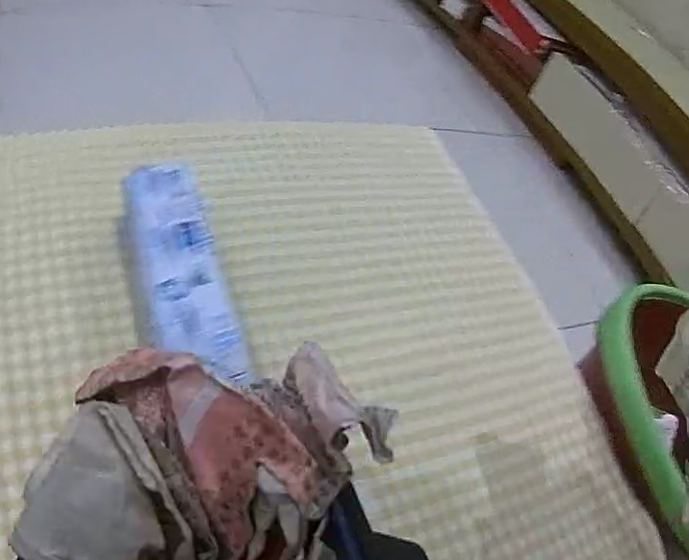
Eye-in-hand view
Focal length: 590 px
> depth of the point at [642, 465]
0.339 meters
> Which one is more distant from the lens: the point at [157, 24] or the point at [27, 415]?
the point at [157, 24]
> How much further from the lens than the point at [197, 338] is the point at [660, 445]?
0.077 meters
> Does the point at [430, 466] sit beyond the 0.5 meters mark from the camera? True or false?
false
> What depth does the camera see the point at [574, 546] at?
0.311 meters
